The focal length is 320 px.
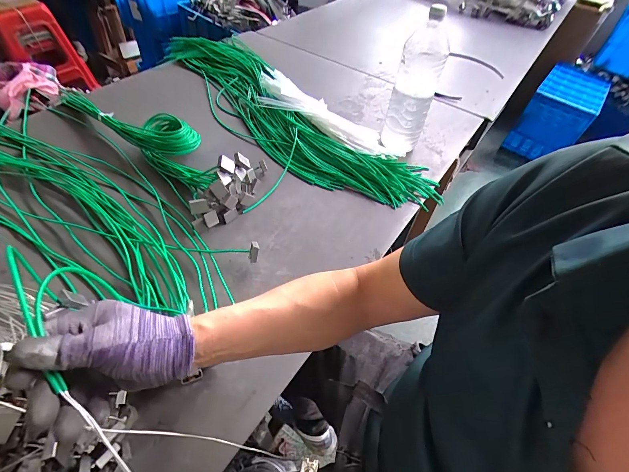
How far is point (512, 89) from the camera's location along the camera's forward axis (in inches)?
43.07

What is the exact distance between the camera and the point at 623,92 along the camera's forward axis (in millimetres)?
1900

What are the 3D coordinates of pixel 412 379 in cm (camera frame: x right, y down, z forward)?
(11.7, 17.1, 37.7)

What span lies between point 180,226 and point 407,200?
19.70 inches

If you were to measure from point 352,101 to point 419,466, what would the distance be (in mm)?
928

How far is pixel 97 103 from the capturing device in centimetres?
109.5

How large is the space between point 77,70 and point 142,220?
192.3cm

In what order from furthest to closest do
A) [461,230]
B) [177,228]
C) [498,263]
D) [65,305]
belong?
[177,228]
[65,305]
[461,230]
[498,263]

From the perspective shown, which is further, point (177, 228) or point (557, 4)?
point (557, 4)

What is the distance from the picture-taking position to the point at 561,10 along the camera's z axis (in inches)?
58.26

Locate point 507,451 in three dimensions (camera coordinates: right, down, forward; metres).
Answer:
(0.117, 0.131, 0.192)

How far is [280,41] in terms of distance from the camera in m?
1.275

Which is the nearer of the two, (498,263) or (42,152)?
(498,263)

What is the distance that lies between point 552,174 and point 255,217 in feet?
1.791

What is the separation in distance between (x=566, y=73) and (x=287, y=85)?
75.89 inches

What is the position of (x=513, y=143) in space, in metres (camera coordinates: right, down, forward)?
(1.226, -0.568, 1.945)

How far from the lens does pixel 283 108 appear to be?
0.876m

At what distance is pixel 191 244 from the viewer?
0.594 meters

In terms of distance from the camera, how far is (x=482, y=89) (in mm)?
1058

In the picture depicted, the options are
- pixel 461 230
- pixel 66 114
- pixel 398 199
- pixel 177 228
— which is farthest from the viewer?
pixel 66 114

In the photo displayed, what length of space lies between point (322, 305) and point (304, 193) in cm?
42.4

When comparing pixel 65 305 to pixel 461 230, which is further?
pixel 65 305

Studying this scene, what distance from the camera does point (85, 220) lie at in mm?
646
